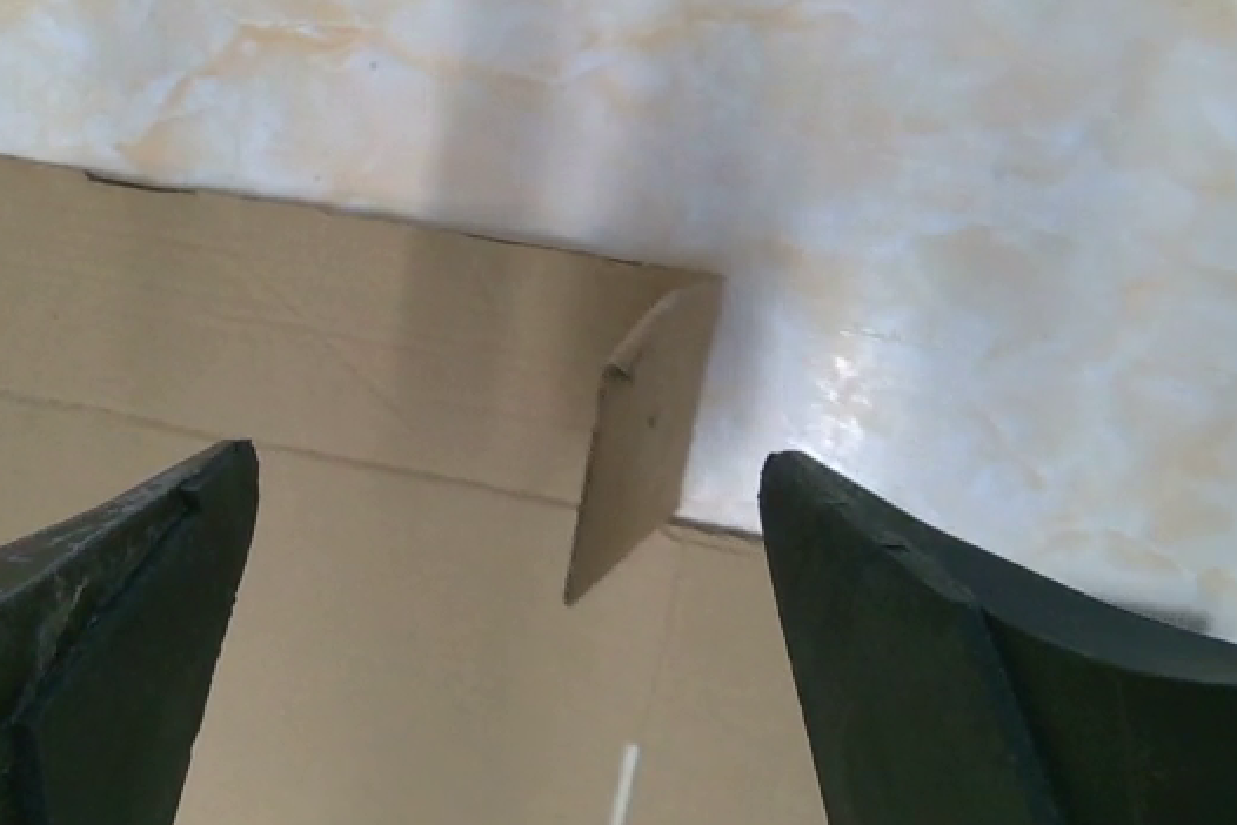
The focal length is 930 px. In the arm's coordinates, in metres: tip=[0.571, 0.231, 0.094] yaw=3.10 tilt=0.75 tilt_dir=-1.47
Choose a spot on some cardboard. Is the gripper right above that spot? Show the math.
Cardboard: at (5, 339)
Going straight down, the gripper lands at: (537, 394)
Error right in the picture ~ -0.135 m
Error up in the picture ~ 0.009 m
Picture right, in the arm's axes = (cos(yaw), sin(yaw)) = (cos(3.10), sin(3.10)) = (-0.999, 0.042)
Picture up, in the arm's axes = (-sin(yaw), cos(yaw)) = (-0.042, -0.999)
Move = error right * picture right + error up * picture up = -0.135 * (-0.999, 0.042) + 0.009 * (-0.042, -0.999) = (0.134, -0.015) m
Goal = tip + move = (0.571, 0.231) + (0.134, -0.015) = (0.705, 0.216) m
Length of the move = sqrt(0.134**2 + (-0.015)**2) = 0.135 m
Lined up (within 0.02 m)? 0.135 >= 0.02, so no
